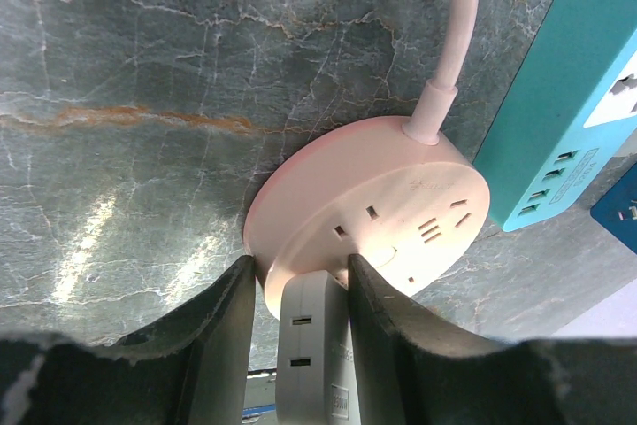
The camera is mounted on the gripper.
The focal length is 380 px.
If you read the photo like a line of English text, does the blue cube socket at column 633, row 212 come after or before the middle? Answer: After
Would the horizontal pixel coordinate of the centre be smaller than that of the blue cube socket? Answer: Yes
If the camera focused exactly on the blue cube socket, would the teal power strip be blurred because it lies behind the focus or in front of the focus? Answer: In front of the focus
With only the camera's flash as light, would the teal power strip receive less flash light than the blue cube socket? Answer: No
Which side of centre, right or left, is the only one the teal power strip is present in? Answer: Right
